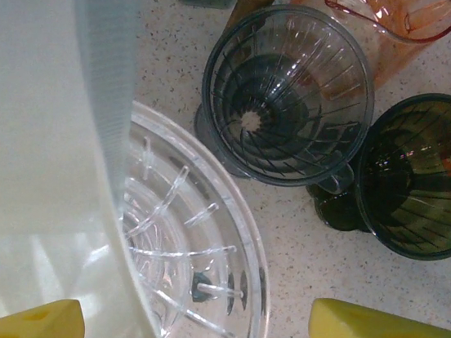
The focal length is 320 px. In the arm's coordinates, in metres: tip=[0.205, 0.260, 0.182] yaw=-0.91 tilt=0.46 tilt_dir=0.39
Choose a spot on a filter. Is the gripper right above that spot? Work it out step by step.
Filter: at (19, 161)
Going straight down, the gripper lands at: (169, 242)
Offset right in the image ~ -0.106 m
Offset up in the image ~ 0.059 m
Image right, in the arm's axes = (cos(yaw), sin(yaw)) = (cos(-0.91), sin(-0.91)) = (0.614, -0.790)
Image up, in the arm's axes = (-sin(yaw), cos(yaw)) = (0.790, 0.614)
Move = offset right * image right + offset up * image up = -0.106 * (0.614, -0.790) + 0.059 * (0.790, 0.614) = (-0.018, 0.120) m
Goal = tip + move = (0.205, 0.260) + (-0.018, 0.120) = (0.187, 0.380) m
Length of the move = sqrt((-0.018)**2 + 0.120**2) = 0.121 m
Lined up (within 0.02 m)? 0.121 >= 0.02, so no
